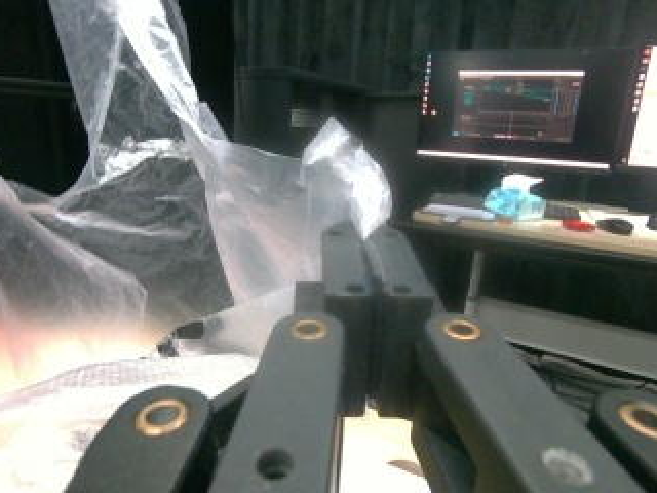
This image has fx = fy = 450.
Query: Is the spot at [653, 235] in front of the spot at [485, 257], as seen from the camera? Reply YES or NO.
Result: YES.
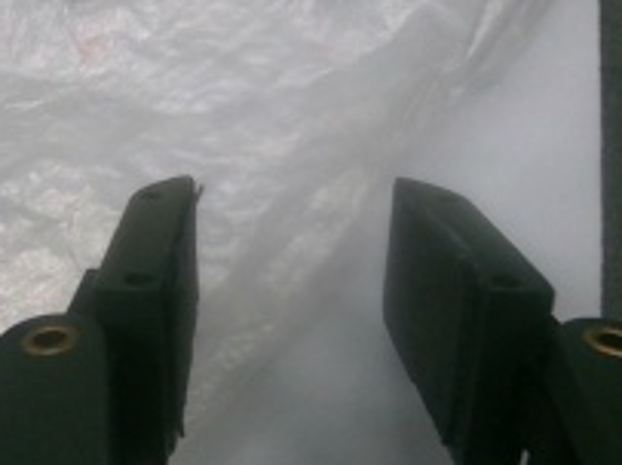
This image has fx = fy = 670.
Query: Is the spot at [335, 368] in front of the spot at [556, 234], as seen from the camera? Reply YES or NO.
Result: YES.
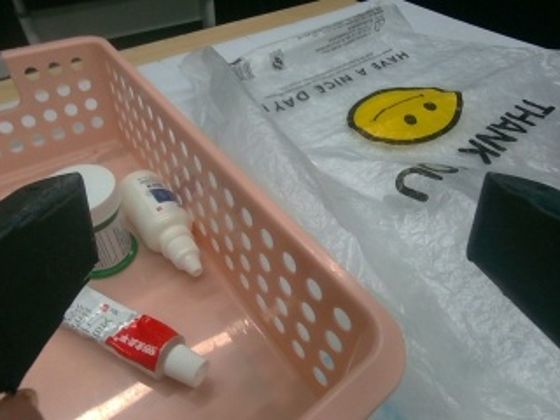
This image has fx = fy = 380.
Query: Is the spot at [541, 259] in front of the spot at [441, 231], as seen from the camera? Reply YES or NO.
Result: YES.
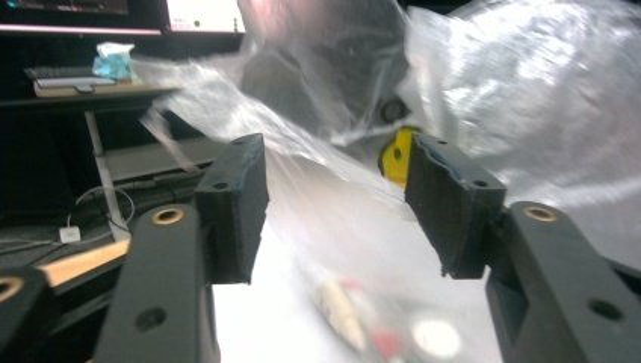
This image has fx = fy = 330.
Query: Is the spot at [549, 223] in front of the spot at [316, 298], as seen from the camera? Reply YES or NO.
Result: YES.
